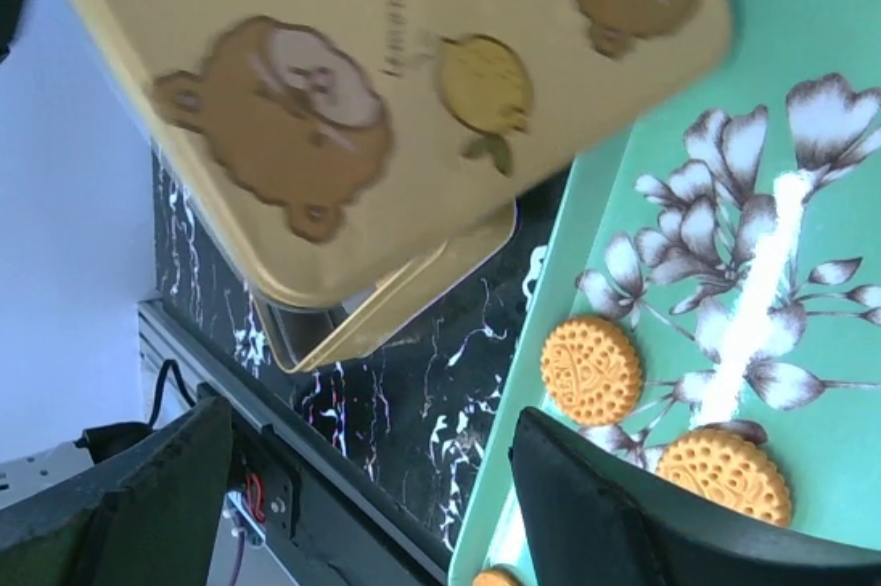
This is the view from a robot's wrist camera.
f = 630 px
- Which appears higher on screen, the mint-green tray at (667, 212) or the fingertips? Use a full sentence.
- In the image, the mint-green tray at (667, 212) appears higher than the fingertips.
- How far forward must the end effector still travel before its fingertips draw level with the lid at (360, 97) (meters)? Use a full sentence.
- To be level with the lid at (360, 97), the gripper must still advance 0.080 meters.
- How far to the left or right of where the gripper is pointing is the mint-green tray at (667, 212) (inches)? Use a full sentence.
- The lateral move that lines the hand up with the mint-green tray at (667, 212) is 4.6 inches right.
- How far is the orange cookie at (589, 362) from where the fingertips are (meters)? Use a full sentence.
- The separation between the fingertips and the orange cookie at (589, 362) measures 0.154 meters.
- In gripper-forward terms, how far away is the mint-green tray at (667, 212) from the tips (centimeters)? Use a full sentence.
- The approach depth from the fingertips to the mint-green tray at (667, 212) is about 11.0 centimeters.
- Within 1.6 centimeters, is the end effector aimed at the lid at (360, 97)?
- No
